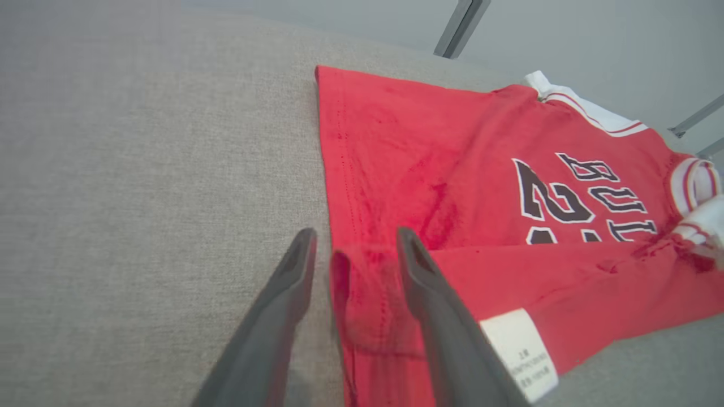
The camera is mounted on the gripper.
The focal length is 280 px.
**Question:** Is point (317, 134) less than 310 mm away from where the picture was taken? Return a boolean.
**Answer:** True

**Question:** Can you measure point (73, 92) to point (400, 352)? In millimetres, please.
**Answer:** About 229 mm apart.

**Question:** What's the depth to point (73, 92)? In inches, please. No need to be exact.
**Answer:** I'd say 6 in.

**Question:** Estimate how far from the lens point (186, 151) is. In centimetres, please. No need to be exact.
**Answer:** That's 15 cm.

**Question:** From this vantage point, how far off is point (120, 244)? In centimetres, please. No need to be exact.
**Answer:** About 12 cm from the camera.

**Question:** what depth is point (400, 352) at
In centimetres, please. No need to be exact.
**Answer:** About 12 cm.

